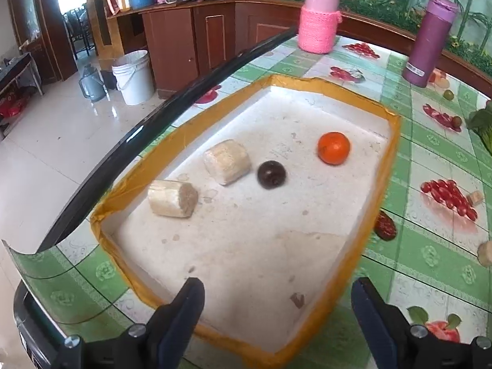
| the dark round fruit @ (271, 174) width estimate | 2.7 cm |
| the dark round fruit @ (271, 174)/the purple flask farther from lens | the purple flask |
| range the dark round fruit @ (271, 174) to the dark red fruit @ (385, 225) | 11.2 cm |
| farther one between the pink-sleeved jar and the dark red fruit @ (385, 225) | the pink-sleeved jar |
